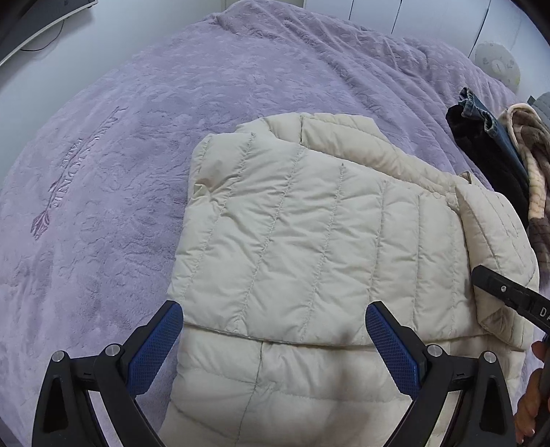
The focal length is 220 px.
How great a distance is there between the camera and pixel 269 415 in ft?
0.33

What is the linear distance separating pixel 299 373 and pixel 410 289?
9.5 centimetres

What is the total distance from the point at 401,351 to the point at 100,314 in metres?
0.21

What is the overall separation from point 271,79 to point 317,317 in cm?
36.0

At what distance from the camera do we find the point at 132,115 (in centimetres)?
25.3

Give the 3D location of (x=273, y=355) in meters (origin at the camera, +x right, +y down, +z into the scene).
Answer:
(-0.001, 0.083, 0.123)

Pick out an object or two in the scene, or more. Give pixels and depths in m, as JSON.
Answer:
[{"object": "cream quilted jacket", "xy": [308, 245], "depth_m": 0.150}, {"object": "purple bedspread", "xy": [126, 172], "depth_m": 0.200}]

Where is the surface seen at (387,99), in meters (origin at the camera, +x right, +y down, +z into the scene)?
(0.199, -0.223, 0.316)

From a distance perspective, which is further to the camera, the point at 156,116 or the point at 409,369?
the point at 156,116

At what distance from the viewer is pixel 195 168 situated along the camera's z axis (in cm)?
17.4

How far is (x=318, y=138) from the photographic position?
0.670ft

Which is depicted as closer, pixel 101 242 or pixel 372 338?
pixel 372 338

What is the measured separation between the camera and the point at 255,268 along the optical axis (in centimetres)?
14.1

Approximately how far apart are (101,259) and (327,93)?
0.38 m

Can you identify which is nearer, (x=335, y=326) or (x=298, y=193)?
(x=335, y=326)

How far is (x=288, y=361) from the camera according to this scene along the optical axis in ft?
0.40

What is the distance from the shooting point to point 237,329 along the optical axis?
4.93 inches

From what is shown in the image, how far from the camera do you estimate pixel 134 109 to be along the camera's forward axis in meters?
0.26
